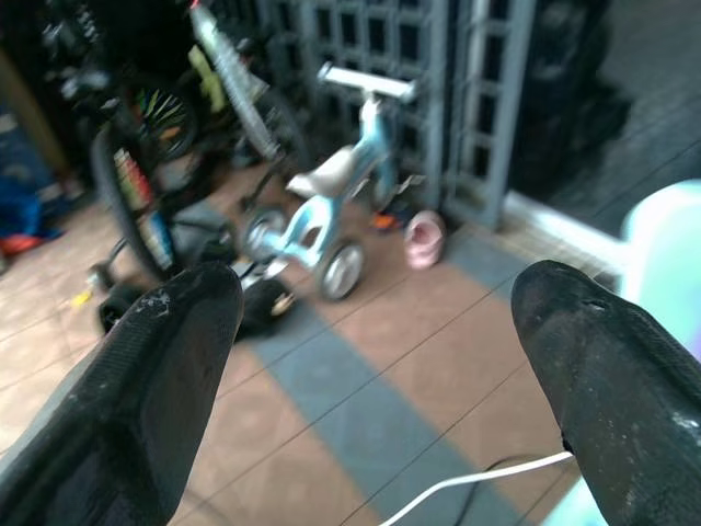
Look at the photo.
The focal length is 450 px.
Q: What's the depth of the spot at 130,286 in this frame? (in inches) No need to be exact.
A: 48 in.
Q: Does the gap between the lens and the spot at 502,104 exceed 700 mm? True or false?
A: True.
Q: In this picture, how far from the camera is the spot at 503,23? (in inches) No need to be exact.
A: 38 in.
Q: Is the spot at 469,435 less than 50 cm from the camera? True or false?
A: False.
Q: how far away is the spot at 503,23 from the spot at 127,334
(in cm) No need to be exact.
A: 110 cm.
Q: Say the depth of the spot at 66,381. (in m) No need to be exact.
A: 0.06 m.
